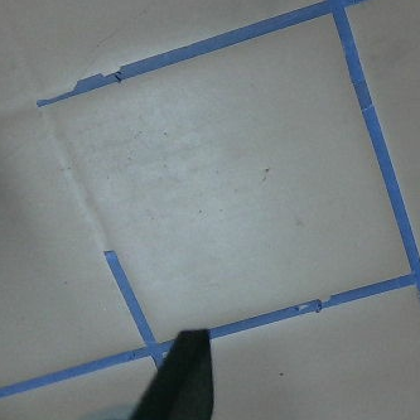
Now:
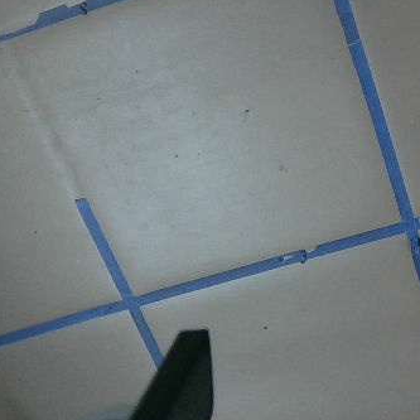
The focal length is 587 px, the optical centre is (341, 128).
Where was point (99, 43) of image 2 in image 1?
[131, 108]
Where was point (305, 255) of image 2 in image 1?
[320, 305]
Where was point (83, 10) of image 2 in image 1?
[118, 79]
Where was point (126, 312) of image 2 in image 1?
[149, 358]
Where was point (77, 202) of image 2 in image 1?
[106, 254]
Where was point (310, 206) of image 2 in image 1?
[325, 258]
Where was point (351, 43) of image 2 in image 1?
[364, 108]
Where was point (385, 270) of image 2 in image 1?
[396, 319]
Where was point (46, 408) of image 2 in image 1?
out of view
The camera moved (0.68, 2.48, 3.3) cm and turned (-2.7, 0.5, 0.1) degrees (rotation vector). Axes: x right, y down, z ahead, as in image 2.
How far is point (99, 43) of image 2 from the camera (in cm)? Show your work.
In image 1: (131, 108)
Lens distortion: small
Corrected for the turn = (131, 108) rotated by (2.7, -0.5, -0.1) degrees = (125, 81)
Disparity in y = 81 − 43 = 38 px
Pixels from centre = 81 − 128 = -47 px
Depth = (focal length × move down − pixels from centre × move ahead) ÷ disparity = (587 × 2.48 − (-47) × 3.3) ÷ 38 = (1455.76 − (-155.1)) ÷ 38 = 1610.86 ÷ 38 = 42.4 cm
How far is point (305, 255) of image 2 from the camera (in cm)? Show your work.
In image 1: (320, 305)
Lens distortion: small
Corrected for the turn = (320, 305) rotated by (2.7, -0.5, -0.1) degrees = (315, 275)
Disparity in y = 275 − 255 = 20 px
Pixels from centre = 275 − 128 = 147 px
Depth = (focal length × move down − pixels from centre × move ahead) ÷ disparity = (587 × 2.48 − 147 × 3.3) ÷ 20 = (1455.76 − 485.1) ÷ 20 = 970.66 ÷ 20 = 48.5 cm
